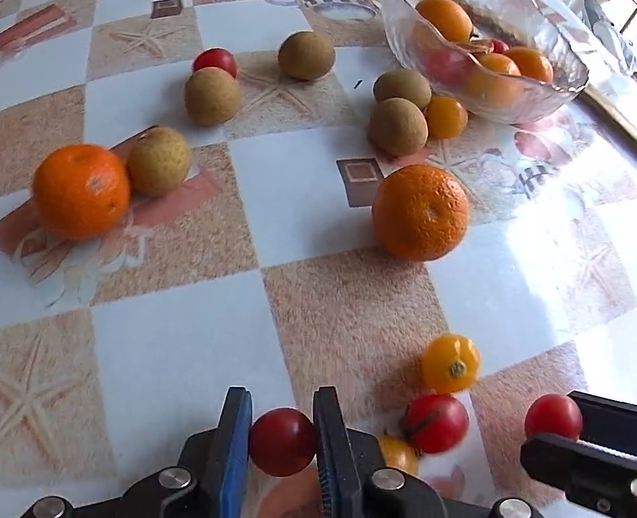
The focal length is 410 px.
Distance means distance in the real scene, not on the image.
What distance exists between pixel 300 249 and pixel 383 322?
0.042 metres

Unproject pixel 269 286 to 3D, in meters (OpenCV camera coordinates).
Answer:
(-0.018, 0.010, 0.150)

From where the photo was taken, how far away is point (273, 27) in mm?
217

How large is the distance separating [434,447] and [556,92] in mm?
172

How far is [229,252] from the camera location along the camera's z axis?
153 millimetres

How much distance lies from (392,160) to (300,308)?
0.275 ft

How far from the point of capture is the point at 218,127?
0.178 m

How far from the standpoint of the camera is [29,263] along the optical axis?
0.137 m

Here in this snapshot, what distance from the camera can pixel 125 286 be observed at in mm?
141

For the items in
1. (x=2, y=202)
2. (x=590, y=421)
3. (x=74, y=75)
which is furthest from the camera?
(x=74, y=75)

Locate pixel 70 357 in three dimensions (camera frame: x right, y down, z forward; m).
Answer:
(-0.089, 0.034, 0.126)

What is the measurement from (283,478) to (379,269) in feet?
0.280

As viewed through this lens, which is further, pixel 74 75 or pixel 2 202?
pixel 74 75

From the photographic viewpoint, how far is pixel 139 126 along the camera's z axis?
172mm

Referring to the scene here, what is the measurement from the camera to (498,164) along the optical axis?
199 mm

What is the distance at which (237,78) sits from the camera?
0.194 meters

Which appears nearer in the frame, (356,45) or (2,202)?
(2,202)

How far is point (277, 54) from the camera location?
0.678 ft

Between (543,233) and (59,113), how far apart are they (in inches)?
9.81

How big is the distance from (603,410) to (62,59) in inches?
12.27

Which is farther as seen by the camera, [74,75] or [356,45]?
[356,45]

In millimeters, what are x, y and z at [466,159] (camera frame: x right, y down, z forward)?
(75, -51, 195)

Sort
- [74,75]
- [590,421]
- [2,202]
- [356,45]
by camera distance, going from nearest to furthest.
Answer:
[590,421] → [2,202] → [74,75] → [356,45]
